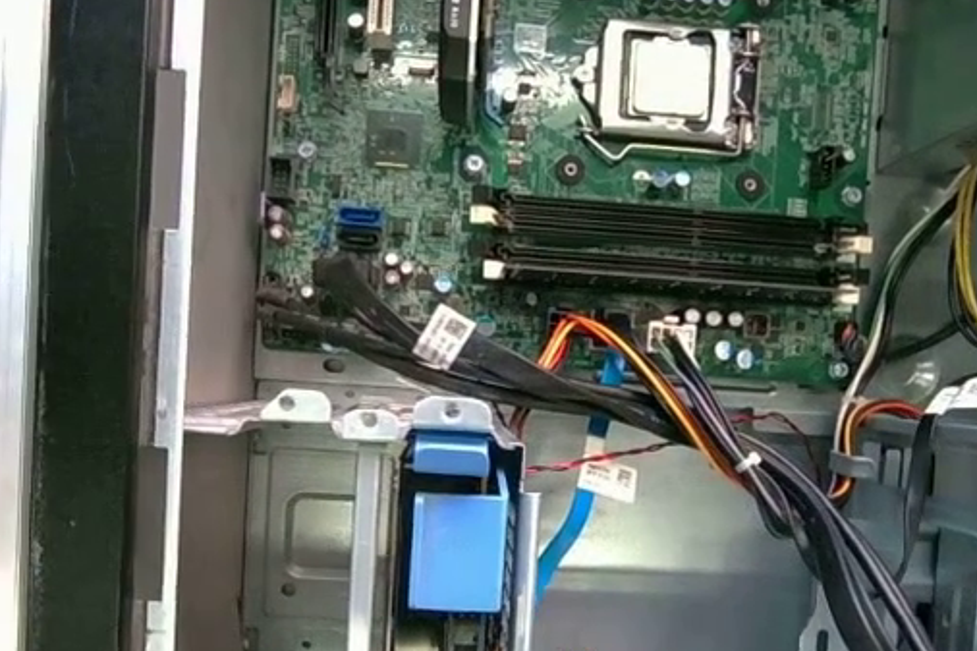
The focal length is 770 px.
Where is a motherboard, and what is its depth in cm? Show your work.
Location: (537, 128)
Opposite edges: (268, 133), (870, 162)
Apparent size = sqrt((870 - 268)^2 + (162 - 133)^2) = 603 px
Physical size ≈ 24.5 cm
Depth = focal length * physical size / apparent size = 770 * 24.5 / 603 = 31.3 cm
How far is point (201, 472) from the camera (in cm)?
25.4
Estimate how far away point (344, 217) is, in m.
0.30
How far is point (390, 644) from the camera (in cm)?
17.5
